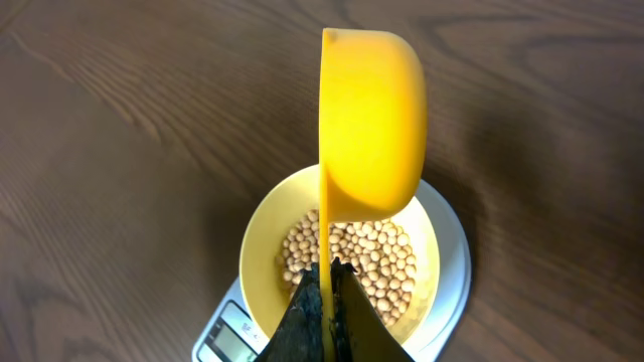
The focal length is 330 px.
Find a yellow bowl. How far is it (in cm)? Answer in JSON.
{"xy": [292, 199], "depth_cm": 22.7}
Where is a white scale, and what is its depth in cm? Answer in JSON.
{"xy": [231, 342], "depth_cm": 25.4}
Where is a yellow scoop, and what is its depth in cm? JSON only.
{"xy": [372, 83], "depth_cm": 9.4}
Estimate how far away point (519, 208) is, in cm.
24.5
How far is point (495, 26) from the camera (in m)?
0.31
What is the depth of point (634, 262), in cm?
21.4
